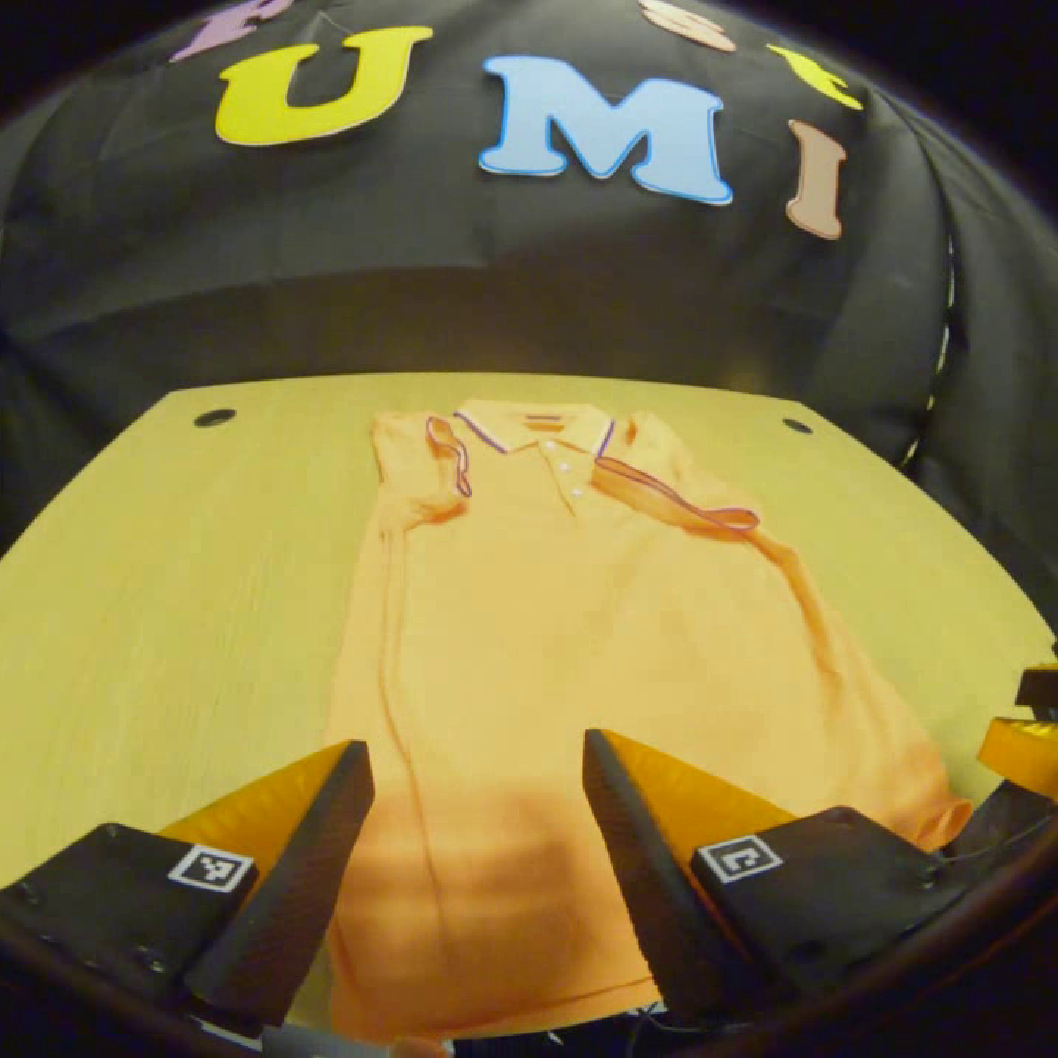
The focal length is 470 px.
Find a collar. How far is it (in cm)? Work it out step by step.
Location: (501, 420)
Edge pixels: (468, 424), (611, 431)
Span in pixels = √((611 − 468)² + (431 − 424)²) = 143 px
True span ≈ 16.1 cm
Depth = focal length × true span ÷ span in pixels = 470 × 16.1 ÷ 143 = 52.9 cm
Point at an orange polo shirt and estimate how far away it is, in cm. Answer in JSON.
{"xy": [579, 600], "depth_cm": 29.4}
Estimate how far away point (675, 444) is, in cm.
46.0
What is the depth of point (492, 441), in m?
0.475
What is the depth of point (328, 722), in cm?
21.3
